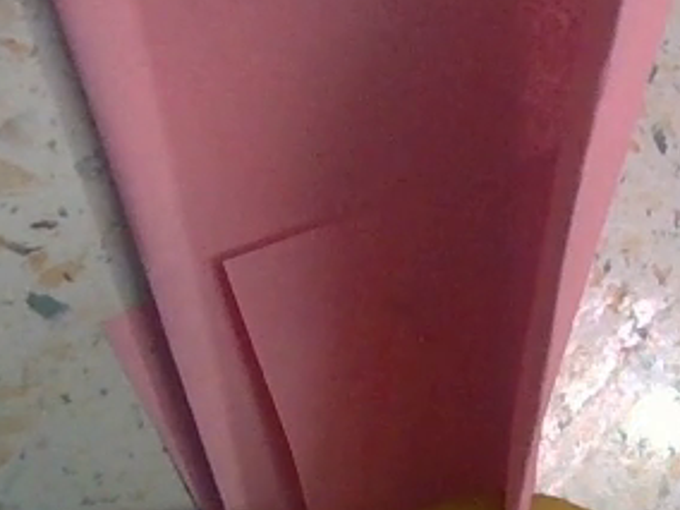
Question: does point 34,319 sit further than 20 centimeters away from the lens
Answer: No

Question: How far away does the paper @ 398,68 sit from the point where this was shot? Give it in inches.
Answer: Close to 3.6 inches.

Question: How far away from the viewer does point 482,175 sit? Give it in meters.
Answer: It's 0.093 meters away.

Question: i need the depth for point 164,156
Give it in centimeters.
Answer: Roughly 8.6 centimeters.

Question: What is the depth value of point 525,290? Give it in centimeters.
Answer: Roughly 9.4 centimeters.

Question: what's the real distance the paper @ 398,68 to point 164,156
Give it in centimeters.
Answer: Estimated: 2.4 centimeters.

